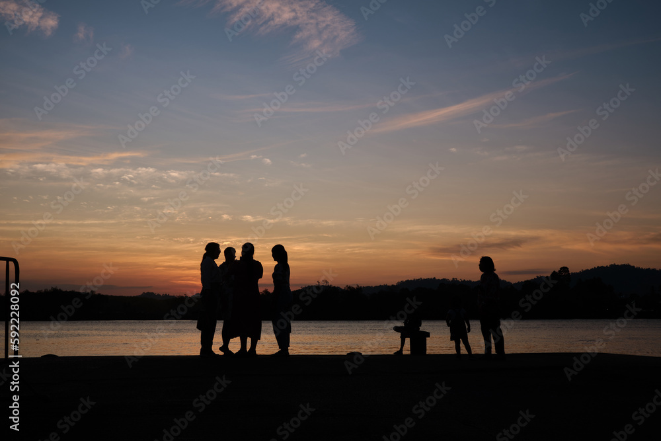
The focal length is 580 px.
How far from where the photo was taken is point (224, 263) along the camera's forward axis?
38.8ft

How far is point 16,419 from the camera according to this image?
5.23 meters

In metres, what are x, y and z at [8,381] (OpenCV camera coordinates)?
(-4.28, 2.14, 7.71)

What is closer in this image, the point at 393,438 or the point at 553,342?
the point at 393,438

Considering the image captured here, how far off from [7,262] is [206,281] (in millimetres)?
5188

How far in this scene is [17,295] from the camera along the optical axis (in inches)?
235

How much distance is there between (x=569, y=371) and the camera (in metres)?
8.65

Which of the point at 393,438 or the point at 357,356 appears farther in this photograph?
the point at 357,356

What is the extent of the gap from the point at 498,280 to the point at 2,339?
68.3 m

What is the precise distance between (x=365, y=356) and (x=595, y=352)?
463 centimetres

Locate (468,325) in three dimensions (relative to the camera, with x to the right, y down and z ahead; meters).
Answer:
(3.17, 2.40, 13.23)

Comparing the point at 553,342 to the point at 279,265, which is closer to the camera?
the point at 279,265

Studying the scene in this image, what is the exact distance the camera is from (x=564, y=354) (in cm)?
1184

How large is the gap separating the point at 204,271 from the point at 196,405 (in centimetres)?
543

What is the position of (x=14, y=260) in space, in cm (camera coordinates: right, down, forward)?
(-347, 44, 636)

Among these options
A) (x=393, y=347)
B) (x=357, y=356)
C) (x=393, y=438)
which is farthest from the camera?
(x=393, y=347)

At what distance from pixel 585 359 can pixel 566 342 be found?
76.2m

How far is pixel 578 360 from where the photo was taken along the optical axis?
33.1 ft

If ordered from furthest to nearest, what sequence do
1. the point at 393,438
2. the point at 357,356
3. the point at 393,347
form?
1. the point at 393,347
2. the point at 357,356
3. the point at 393,438

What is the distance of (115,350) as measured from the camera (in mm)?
64875

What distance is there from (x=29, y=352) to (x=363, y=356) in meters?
58.5

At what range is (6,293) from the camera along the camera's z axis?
6074 millimetres

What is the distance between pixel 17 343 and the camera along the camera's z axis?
6082 millimetres
